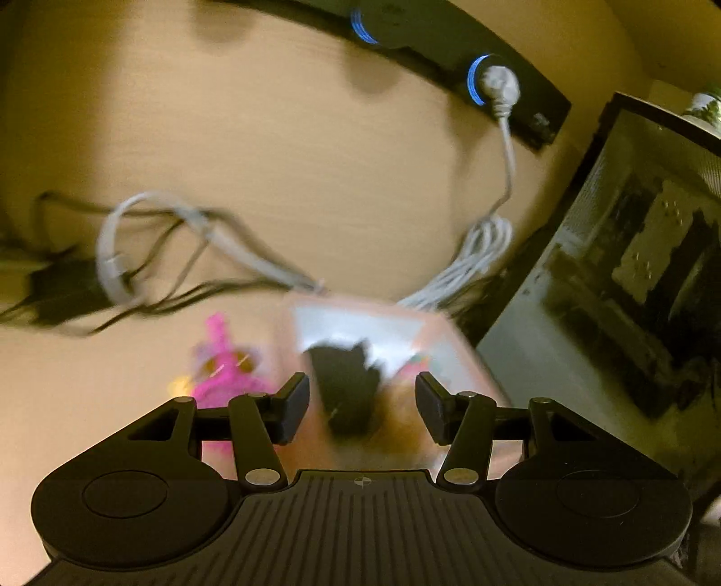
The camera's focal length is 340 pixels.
- closer one (point (559, 180), point (109, 207)): Point (109, 207).
- point (253, 105) depth estimate: 9.9 inches.
- depth to point (158, 185): 10.3 inches.
- estimated depth of point (608, 290): 12.0 inches.
